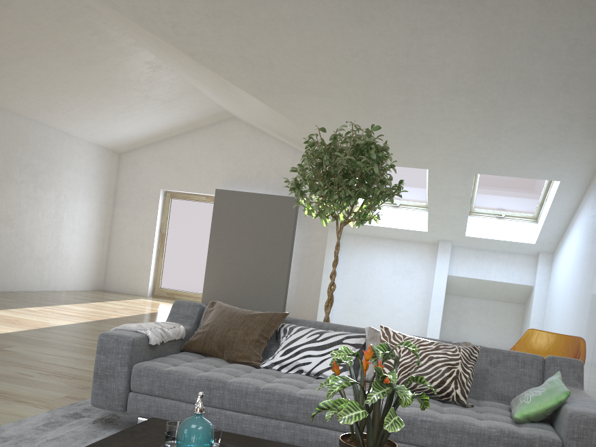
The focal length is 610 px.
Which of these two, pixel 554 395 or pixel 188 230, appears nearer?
pixel 554 395

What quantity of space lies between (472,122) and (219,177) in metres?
6.11

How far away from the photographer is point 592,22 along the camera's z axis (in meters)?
5.39

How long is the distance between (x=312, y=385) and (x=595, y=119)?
4977 mm

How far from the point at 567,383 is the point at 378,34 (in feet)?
13.2

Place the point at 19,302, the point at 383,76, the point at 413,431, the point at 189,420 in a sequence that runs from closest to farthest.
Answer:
1. the point at 189,420
2. the point at 413,431
3. the point at 383,76
4. the point at 19,302

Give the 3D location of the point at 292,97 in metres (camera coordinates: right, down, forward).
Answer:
(-0.06, -1.47, 7.31)

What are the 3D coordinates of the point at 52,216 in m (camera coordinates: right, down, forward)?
(-4.23, -0.11, 10.69)

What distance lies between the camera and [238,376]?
312 cm

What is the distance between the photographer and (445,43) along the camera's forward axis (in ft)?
19.7

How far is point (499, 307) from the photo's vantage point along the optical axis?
10.4 meters

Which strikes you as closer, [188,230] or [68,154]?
[68,154]

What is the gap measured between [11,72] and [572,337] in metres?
7.67

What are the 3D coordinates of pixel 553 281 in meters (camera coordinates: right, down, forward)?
(3.84, 0.87, 8.93)

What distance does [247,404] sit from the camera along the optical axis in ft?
9.52

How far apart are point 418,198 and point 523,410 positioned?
22.9ft

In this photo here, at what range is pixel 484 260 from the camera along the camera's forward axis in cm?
975

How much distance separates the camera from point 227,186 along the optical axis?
1191cm

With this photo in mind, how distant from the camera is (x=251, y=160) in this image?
11.8 metres

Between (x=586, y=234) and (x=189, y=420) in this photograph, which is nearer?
(x=189, y=420)

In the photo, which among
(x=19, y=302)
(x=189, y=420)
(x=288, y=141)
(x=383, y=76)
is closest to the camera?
(x=189, y=420)

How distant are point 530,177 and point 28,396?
6288mm

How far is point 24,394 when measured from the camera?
373cm
